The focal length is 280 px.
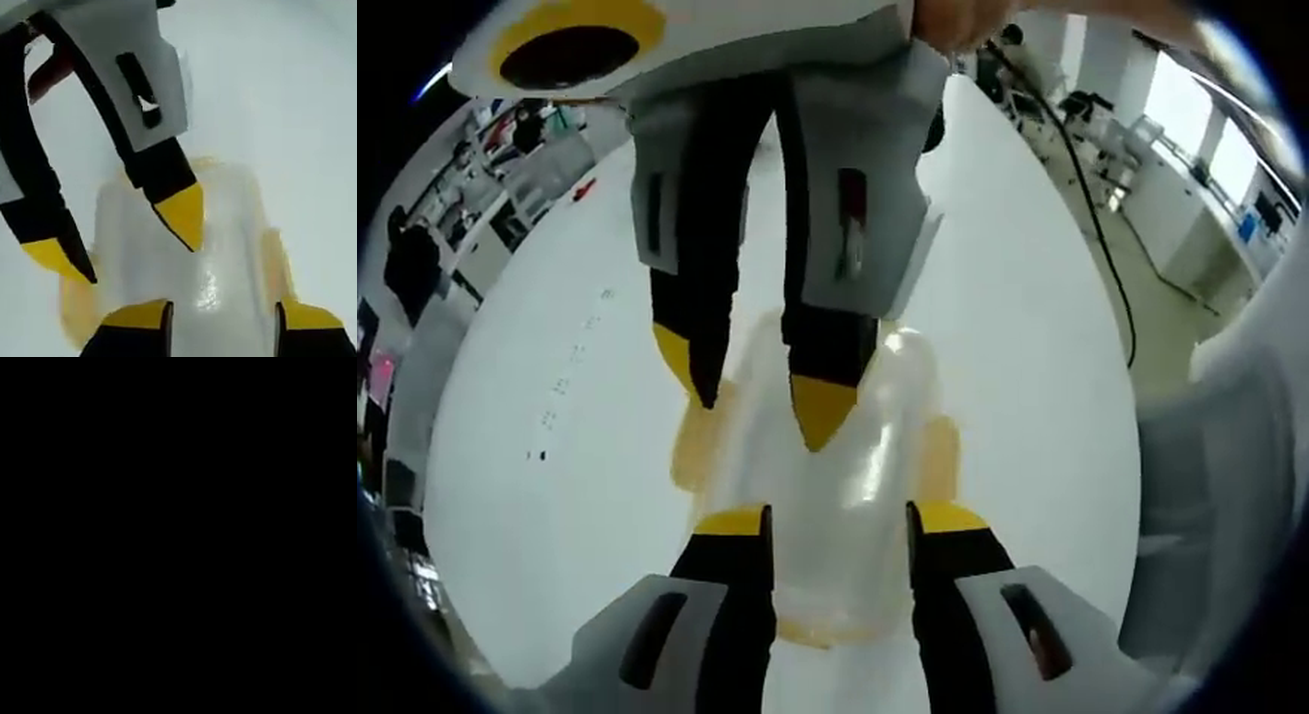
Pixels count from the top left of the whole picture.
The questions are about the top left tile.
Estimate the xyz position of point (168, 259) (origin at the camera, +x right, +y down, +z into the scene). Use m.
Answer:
(-0.010, 0.068, 0.226)

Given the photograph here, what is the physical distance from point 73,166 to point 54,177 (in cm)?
18.3

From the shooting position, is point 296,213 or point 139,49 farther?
point 296,213

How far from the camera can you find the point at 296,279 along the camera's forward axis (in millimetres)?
200

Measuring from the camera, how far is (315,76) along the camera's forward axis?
1.021 ft

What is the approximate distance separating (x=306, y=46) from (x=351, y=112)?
0.141 m

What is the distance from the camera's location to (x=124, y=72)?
0.270ft

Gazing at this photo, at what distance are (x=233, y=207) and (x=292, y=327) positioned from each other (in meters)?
0.167

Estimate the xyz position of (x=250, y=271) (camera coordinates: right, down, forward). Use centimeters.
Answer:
(5.7, 7.7, 21.1)

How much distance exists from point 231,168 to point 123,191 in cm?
10.6

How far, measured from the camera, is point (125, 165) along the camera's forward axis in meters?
0.104

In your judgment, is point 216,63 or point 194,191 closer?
point 194,191

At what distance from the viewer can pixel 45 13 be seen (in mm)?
65

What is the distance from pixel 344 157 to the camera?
24.7 cm

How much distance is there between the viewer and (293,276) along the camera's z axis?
20.2 cm

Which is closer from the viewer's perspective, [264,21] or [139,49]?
[139,49]

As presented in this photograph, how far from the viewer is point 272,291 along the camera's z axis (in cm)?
19.9
